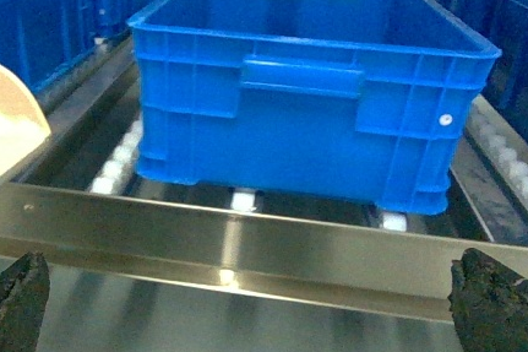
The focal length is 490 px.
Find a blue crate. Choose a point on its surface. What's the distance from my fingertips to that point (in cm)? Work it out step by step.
Where the fingertips would meet: at (243, 265), depth: about 10.1 cm
Blue crate: at (308, 75), depth: about 41.6 cm
Forward = object depth - fingertip depth = 41.6 - 10.1 = 31.5 cm
Right of the fingertips: about 8.3 cm
Down from the fingertips: about -8.9 cm
Distance = sqrt(forward^2 + right^2 + down^2) = sqrt(31.5^2 + 8.3^2 + (-8.9)^2) = 33.8 cm
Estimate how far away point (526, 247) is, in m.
0.438
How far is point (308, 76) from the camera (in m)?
0.416
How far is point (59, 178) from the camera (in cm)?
56.4
